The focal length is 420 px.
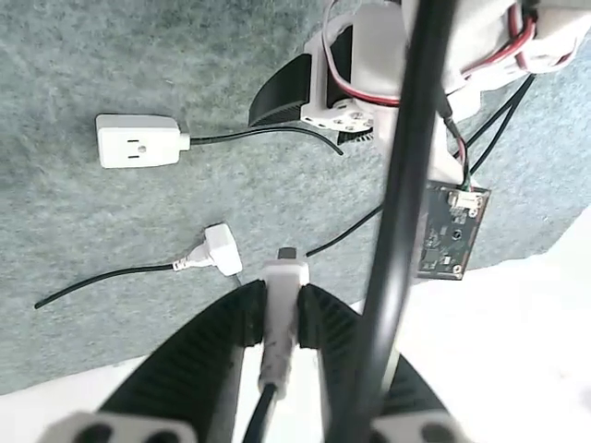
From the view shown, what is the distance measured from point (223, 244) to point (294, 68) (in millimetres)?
204

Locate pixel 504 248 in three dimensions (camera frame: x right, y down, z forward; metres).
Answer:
(0.315, 0.042, 0.659)

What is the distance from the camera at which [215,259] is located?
0.374 m

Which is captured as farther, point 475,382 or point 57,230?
point 475,382

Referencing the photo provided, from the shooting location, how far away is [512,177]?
19.61 inches

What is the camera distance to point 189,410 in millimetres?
81

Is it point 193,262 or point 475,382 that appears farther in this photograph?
point 475,382

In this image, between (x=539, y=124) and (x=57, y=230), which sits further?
(x=539, y=124)

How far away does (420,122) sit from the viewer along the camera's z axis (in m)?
0.063

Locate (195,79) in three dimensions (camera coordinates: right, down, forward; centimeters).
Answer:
(-7.0, -9.2, 26.9)

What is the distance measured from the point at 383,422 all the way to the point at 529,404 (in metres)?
0.562

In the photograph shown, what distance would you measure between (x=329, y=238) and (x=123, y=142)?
0.253m

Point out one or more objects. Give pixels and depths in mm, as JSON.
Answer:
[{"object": "plug", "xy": [284, 272], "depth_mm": 134}]

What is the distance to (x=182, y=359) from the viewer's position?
0.095 metres

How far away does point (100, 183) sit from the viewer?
304 millimetres

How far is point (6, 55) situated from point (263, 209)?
8.68 inches

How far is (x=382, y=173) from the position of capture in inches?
16.00

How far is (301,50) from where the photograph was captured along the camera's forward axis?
0.278 m
